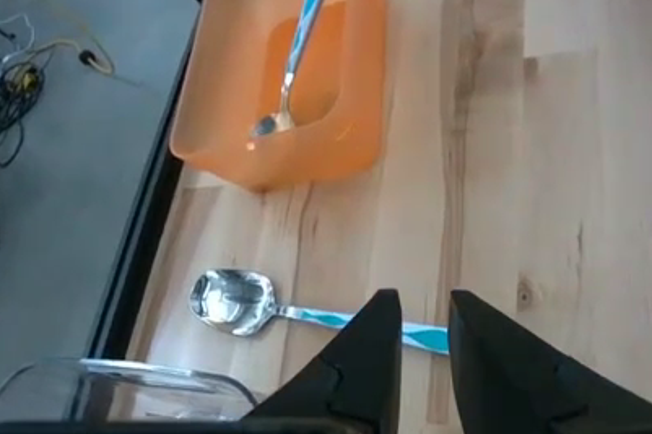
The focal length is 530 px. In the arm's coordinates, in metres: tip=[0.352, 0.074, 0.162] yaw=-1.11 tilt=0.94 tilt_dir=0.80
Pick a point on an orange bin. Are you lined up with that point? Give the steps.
Orange bin: at (324, 150)
Going straight down, the gripper lands at: (551, 423)
Offset right in the image ≈ -0.102 m
Offset up in the image ≈ 0.157 m
Image right, in the arm's axes = (cos(yaw), sin(yaw)) = (cos(-1.11), sin(-1.11)) = (0.445, -0.896)
Image up, in the arm's axes = (-sin(yaw), cos(yaw)) = (0.896, 0.445)
Move = offset right × image right + offset up × image up = -0.102 × (0.445, -0.896) + 0.157 × (0.896, 0.445) = (0.095, 0.161) m
New position = tip + move = (0.352, 0.074) + (0.095, 0.161) = (0.447, 0.235) m
Length of the move = √(0.095² + 0.161²) = 0.187 m
Lined up (within 0.02 m)? 0.187 ≥ 0.02, so no
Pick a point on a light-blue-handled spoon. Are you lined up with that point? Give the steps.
Light-blue-handled spoon: at (233, 303)
Going straight down, the gripper lands at: (551, 423)
Offset right in the image ≈ -0.175 m
Offset up in the image ≈ 0.078 m
Image right, in the arm's axes = (cos(yaw), sin(yaw)) = (cos(-1.11), sin(-1.11)) = (0.445, -0.896)
Image up, in the arm's axes = (-sin(yaw), cos(yaw)) = (0.896, 0.445)
Move = offset right × image right + offset up × image up = -0.175 × (0.445, -0.896) + 0.078 × (0.896, 0.445) = (-0.008, 0.192) m
New position = tip + move = (0.352, 0.074) + (-0.008, 0.192) = (0.344, 0.266) m
Length of the move = √((-0.008)² + 0.192²) = 0.192 m
Lined up (within 0.02 m)? 0.192 ≥ 0.02, so no
